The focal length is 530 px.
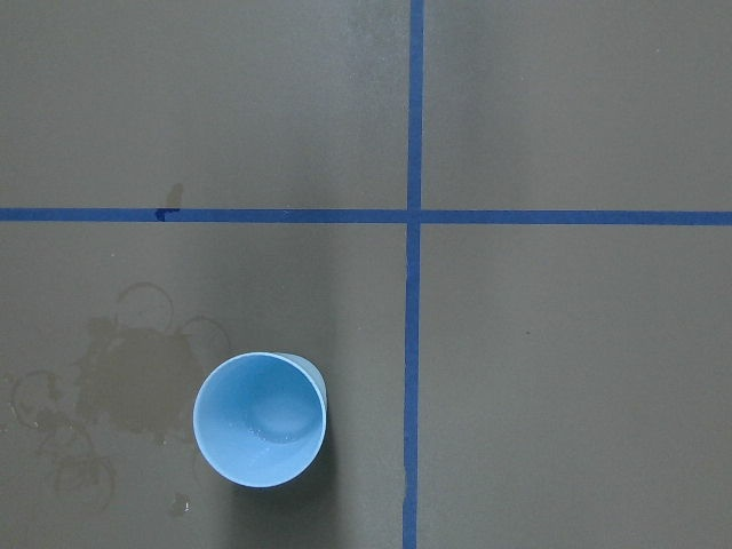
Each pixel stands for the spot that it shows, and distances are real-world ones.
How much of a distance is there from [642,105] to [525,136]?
0.087 meters

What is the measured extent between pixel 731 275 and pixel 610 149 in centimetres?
12.4

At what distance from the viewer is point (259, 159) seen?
394 millimetres

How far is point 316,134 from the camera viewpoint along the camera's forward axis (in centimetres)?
39.2

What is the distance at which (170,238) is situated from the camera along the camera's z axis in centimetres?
39.4

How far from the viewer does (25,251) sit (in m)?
0.399

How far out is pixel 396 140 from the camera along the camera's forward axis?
1.277ft

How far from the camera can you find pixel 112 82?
0.401m

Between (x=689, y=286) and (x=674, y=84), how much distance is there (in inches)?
5.79

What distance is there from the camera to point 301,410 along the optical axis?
1.250 ft

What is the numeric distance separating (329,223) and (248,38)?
0.505 ft

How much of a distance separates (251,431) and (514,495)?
19.1cm

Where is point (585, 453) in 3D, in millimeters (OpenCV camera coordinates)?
(155, 128, 374)

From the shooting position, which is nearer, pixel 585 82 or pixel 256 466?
pixel 256 466

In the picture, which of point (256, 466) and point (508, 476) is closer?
point (256, 466)

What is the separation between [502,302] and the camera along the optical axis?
38.1 cm

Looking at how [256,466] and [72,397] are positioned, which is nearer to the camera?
[256,466]

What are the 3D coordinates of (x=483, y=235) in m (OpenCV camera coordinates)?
(0.085, -0.027, 0.384)

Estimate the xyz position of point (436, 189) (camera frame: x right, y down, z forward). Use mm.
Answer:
(51, -61, 387)

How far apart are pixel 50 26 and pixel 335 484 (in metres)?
0.409

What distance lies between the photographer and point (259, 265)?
1.282ft
